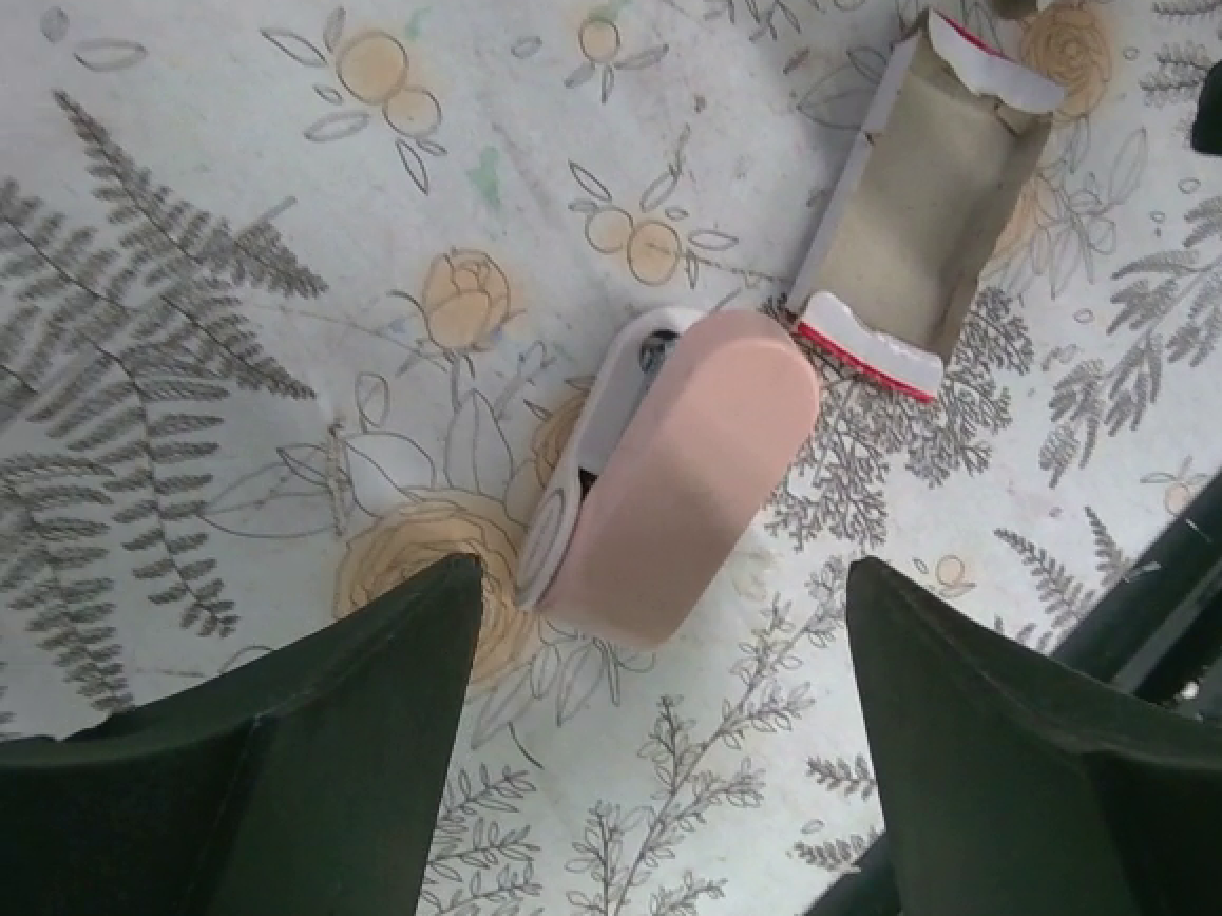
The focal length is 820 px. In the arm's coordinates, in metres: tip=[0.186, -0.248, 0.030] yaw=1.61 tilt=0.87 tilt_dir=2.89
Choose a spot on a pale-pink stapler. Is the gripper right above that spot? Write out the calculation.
Pale-pink stapler: at (697, 416)
Where the gripper would land: (659, 571)
Offset right in the picture ≈ -0.002 m
Offset up in the picture ≈ 0.027 m
Picture right, in the arm's axes = (cos(yaw), sin(yaw)) = (cos(1.61), sin(1.61)) = (-0.039, 0.999)
Picture up, in the arm's axes = (-sin(yaw), cos(yaw)) = (-0.999, -0.039)
Move = offset right * picture right + offset up * picture up = -0.002 * (-0.039, 0.999) + 0.027 * (-0.999, -0.039) = (-0.027, -0.003) m
New position = tip + move = (0.186, -0.248) + (-0.027, -0.003) = (0.159, -0.251) m
Length of the move = sqrt((-0.027)^2 + (-0.003)^2) = 0.027 m
Lined up (within 0.02 m)? 0.027 >= 0.02, so no
